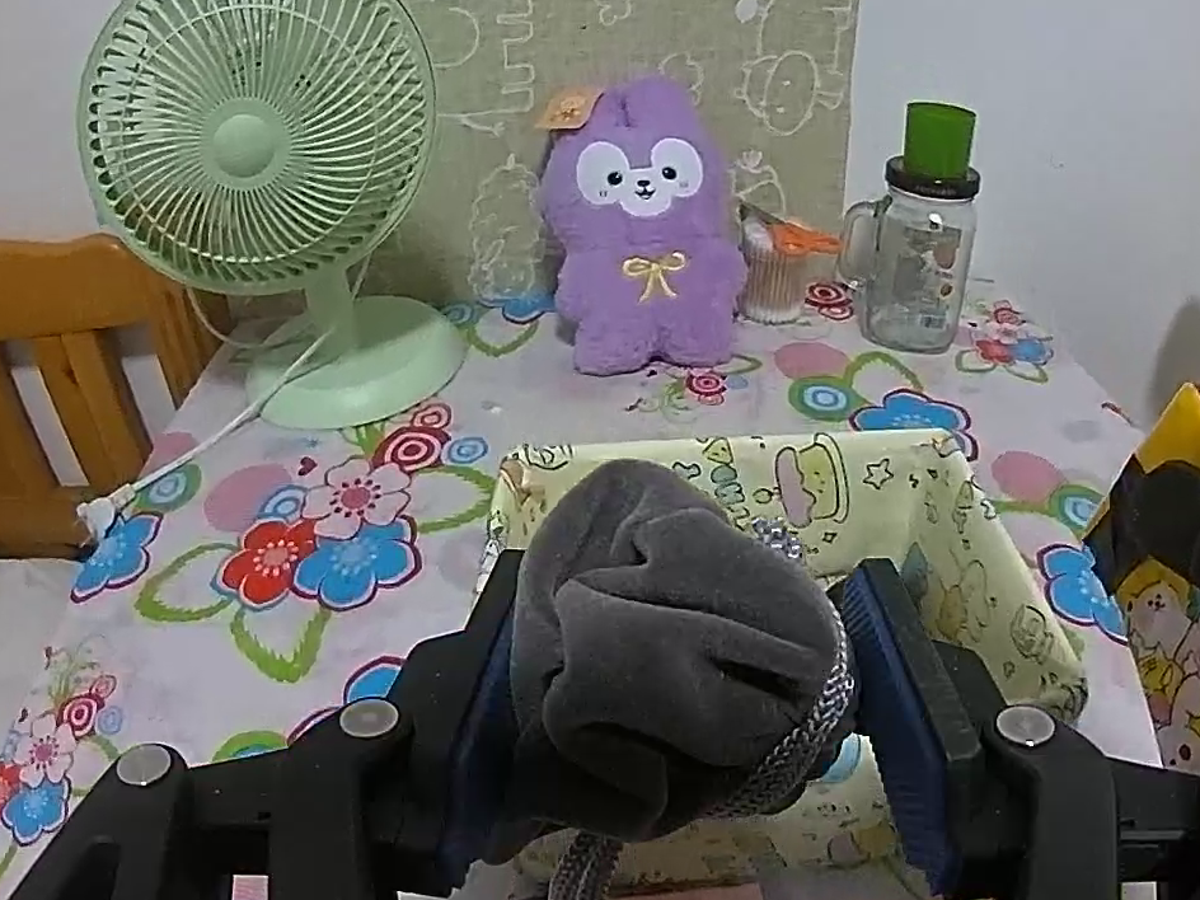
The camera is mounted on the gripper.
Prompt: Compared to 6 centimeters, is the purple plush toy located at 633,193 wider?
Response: Yep

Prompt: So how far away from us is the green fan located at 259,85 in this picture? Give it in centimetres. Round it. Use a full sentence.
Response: From where the picture was taken, the green fan located at 259,85 is about 35 centimeters away.

